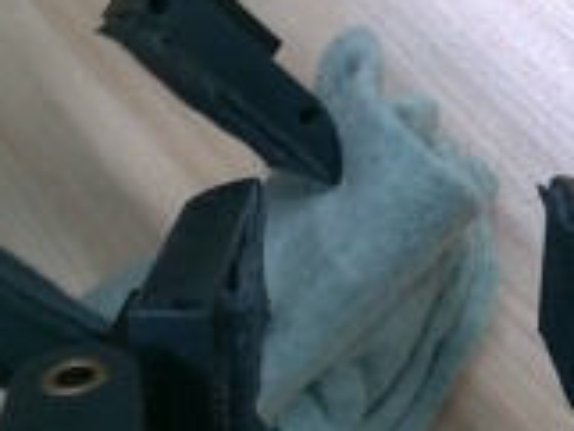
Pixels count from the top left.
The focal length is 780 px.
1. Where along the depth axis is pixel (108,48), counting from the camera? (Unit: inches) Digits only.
7.3
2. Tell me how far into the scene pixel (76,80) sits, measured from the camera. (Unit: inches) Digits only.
7.3
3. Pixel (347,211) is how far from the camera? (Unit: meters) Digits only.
0.098
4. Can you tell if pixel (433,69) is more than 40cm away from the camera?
no
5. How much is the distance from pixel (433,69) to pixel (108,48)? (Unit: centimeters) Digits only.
7.7
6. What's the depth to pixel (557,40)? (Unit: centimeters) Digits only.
15.8
